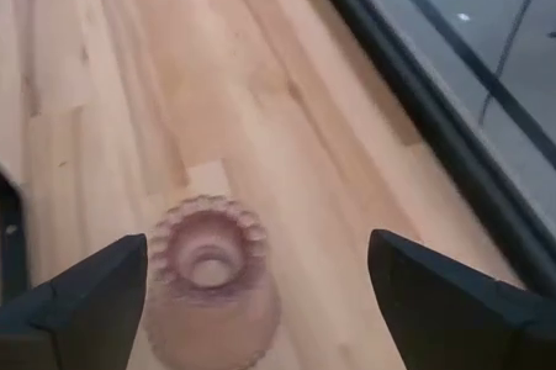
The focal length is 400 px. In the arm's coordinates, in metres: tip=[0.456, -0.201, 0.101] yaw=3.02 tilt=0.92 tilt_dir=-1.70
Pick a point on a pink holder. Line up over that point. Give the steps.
Pink holder: pixel (207, 286)
Where the gripper would land: (254, 278)
Gap right in the picture ~ -0.016 m
Gap up in the picture ~ -0.003 m
Picture right, in the arm's axes = (cos(yaw), sin(yaw)) = (cos(3.02), sin(3.02)) = (-0.993, 0.121)
Picture up, in the arm's axes = (-sin(yaw), cos(yaw)) = (-0.121, -0.993)
Move = gap right * picture right + gap up * picture up = -0.016 * (-0.993, 0.121) + (-0.003) * (-0.121, -0.993) = (0.016, 0.001) m
Target = tip + move = (0.456, -0.201) + (0.016, 0.001) = (0.472, -0.200) m
Length of the move = sqrt(0.016**2 + 0.001**2) = 0.016 m
Lined up to begin with (within 0.02 m)? 0.016 < 0.02, so yes
